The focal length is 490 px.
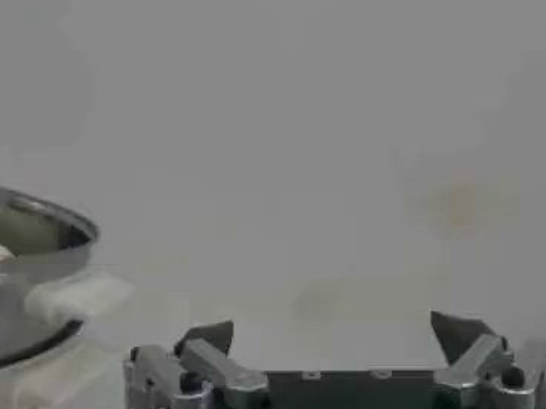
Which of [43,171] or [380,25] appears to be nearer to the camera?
[380,25]

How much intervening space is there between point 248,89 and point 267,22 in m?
0.091

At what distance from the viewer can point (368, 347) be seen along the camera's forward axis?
0.670 meters

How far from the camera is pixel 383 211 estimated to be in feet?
2.131

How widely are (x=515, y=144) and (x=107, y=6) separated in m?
0.582

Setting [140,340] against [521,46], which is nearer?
[521,46]

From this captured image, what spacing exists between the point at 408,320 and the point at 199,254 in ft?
1.005

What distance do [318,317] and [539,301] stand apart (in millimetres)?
306

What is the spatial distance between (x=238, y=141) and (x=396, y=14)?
0.882 feet

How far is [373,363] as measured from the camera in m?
0.672

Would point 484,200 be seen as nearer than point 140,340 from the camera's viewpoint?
Yes

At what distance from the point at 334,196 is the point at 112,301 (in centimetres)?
36.1

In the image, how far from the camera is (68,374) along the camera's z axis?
0.358 m

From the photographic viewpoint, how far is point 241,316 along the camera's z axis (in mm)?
686

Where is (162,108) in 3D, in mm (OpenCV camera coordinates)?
(-150, -131, 679)

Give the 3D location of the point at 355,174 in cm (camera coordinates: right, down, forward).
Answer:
(11.2, -4.1, 65.0)

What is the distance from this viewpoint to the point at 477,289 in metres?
0.644

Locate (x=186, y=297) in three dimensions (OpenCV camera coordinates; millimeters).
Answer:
(-121, 131, 693)

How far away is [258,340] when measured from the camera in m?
0.687

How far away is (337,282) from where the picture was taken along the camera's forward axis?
2.185ft

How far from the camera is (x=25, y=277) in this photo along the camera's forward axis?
12.85 inches
